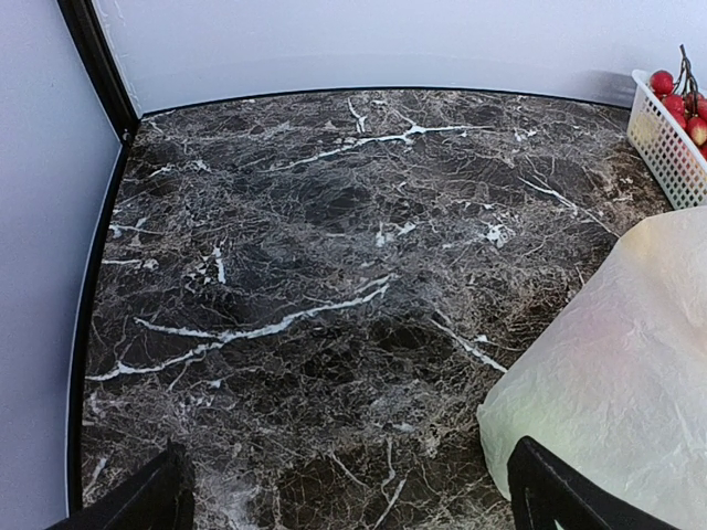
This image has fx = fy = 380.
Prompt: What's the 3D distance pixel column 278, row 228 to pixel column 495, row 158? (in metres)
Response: Roughly 0.261 metres.

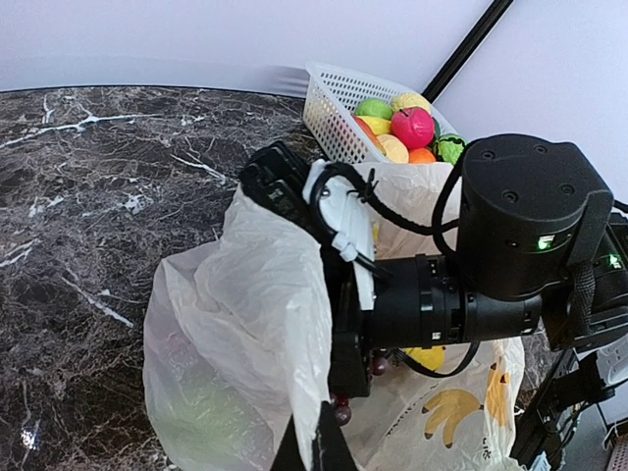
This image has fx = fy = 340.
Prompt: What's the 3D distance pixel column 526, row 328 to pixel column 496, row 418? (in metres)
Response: Roughly 0.091 metres.

